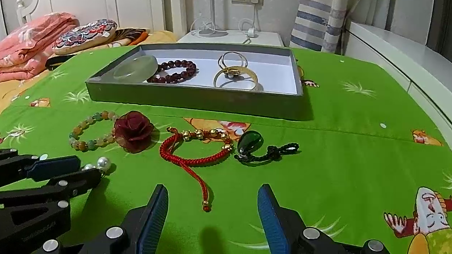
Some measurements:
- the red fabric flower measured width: 4.0 cm
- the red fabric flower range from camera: 20.9 cm
